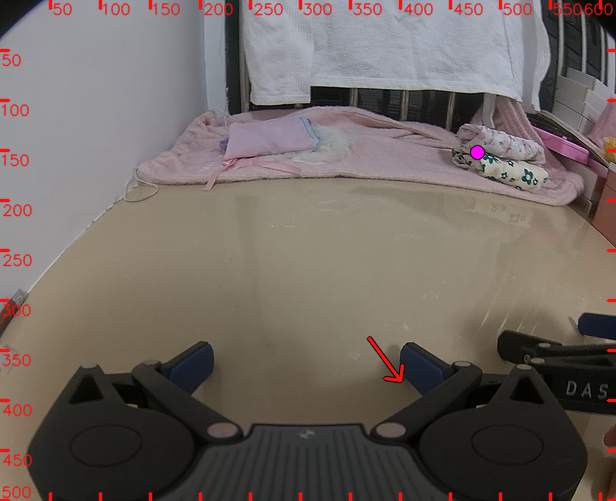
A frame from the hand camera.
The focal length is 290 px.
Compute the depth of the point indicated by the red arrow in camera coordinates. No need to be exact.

It's about 142 millimetres away.

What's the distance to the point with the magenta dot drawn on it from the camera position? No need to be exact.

It's about 382 millimetres away.

